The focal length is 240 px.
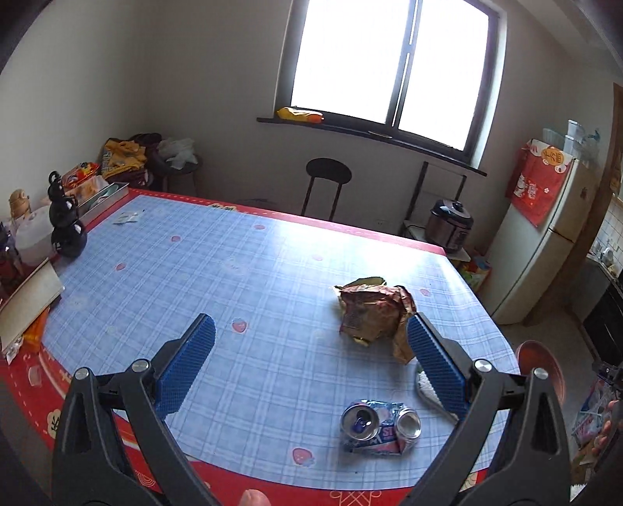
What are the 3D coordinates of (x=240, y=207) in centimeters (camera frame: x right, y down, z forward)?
(-21.9, -13.0, 70.7)

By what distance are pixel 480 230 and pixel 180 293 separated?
6.644 feet

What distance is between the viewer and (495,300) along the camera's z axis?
4.546ft

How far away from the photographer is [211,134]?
1208 mm

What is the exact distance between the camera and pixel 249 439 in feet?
0.739

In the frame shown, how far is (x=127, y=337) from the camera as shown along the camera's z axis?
0.965 ft

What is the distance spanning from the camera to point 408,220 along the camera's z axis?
1571 mm

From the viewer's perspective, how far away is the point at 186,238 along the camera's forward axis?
0.536m

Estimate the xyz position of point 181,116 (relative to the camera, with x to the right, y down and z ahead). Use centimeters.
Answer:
(-78.4, -80.0, 112.4)

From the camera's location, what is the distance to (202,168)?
1.321m

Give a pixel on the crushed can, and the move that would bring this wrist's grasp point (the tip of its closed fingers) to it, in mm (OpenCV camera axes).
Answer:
(382, 426), offset (96, 206, 121)

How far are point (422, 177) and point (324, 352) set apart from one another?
1.389 metres

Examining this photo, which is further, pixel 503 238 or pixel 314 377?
pixel 503 238

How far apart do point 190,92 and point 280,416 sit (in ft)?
5.057

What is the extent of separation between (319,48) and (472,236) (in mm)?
1760

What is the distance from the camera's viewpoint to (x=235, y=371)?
30.5cm

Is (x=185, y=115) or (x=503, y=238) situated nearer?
(x=185, y=115)

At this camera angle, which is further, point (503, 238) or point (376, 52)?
point (503, 238)
